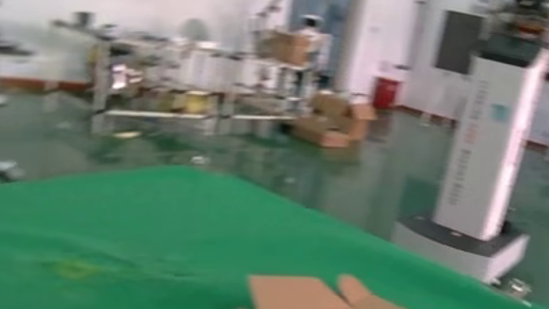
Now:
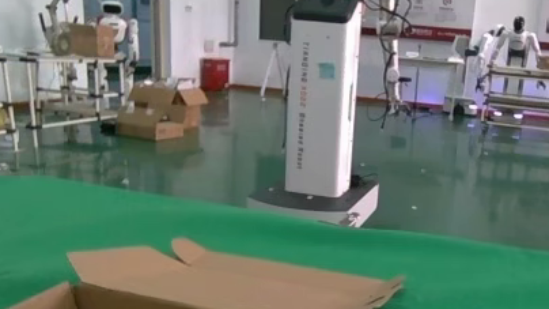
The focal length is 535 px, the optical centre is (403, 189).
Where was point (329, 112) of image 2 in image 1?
[493, 153]
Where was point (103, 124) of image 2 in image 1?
[282, 123]
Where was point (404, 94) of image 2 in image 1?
out of view
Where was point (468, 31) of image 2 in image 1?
out of view
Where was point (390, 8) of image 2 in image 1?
out of view
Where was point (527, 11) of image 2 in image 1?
out of view
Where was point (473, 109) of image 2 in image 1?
out of view
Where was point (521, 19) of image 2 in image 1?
out of view
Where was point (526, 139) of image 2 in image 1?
out of view
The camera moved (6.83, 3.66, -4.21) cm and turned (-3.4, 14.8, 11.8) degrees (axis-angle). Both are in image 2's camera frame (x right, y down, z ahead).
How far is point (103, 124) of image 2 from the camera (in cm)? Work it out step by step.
In image 1: (282, 123)
Lens distortion: small
Without the rotation = (282, 123) rotated by (3.4, -14.8, -11.8) degrees = (107, 126)
Parallax in x = 107 - 103 = 4 px, too small to triangulate
Depth by eye ~ 487.8 cm
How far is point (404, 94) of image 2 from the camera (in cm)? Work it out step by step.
In image 1: out of view, so can't triangulate
Depth by eye ~ 660.6 cm
